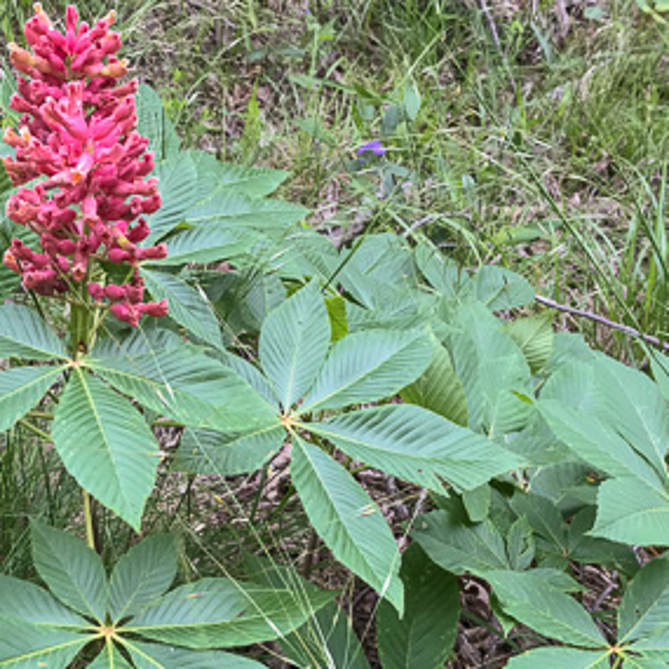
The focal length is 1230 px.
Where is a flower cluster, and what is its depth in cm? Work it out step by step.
Position in the image: (80, 167)
Edges: (69, 8), (116, 318)
Span in pixels = √((116 - 69)² + (318 - 8)²) = 314 px
Real span ≈ 14.5 cm
Distance from the camera = focal length · real span / span in pixels = 1230 · 14.5 / 314 = 56.8 cm
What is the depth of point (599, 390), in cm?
64.0
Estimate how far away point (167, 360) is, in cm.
55.9
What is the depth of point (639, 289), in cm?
104.3
